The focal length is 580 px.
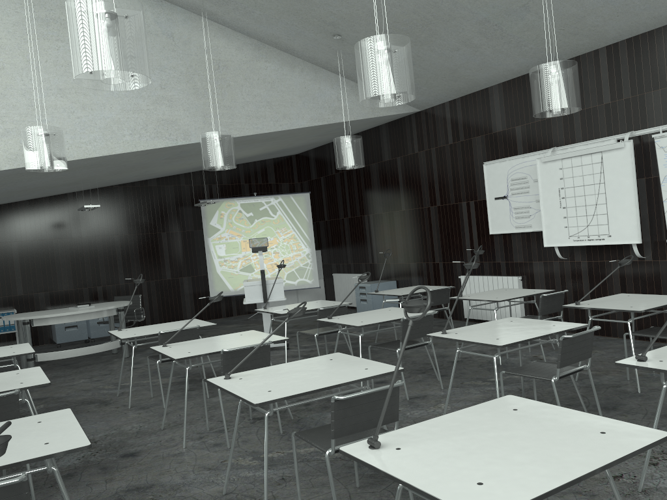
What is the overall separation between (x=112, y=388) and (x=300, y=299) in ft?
18.9

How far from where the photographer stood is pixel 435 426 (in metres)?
2.21

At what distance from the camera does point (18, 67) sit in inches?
239

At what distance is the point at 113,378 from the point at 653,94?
664cm

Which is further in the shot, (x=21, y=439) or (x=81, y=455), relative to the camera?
(x=81, y=455)

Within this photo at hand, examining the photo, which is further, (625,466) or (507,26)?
(507,26)

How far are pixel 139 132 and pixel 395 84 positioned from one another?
4110 millimetres

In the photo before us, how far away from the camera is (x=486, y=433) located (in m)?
2.10

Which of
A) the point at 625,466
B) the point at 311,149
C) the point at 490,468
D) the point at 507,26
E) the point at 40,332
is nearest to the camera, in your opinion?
the point at 490,468

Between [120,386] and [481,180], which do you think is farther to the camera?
[481,180]

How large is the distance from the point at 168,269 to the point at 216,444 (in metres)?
7.10

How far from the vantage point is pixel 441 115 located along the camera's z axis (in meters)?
8.60

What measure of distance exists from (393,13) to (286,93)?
6.25ft

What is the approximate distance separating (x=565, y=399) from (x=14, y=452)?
3.80 m

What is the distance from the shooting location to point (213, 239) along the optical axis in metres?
10.5

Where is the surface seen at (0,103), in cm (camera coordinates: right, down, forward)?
(-343, -151, 595)

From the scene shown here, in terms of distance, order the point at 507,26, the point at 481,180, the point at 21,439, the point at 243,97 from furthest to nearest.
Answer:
the point at 481,180, the point at 243,97, the point at 507,26, the point at 21,439

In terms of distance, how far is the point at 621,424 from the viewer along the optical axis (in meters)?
2.08

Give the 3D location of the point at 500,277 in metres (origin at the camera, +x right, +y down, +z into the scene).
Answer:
(2.26, 0.36, 7.80)

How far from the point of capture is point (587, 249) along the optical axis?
6.75 meters

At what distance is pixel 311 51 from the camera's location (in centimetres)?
765

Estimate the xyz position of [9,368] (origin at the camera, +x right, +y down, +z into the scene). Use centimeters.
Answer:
(-436, 160, 777)

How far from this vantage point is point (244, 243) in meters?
10.6
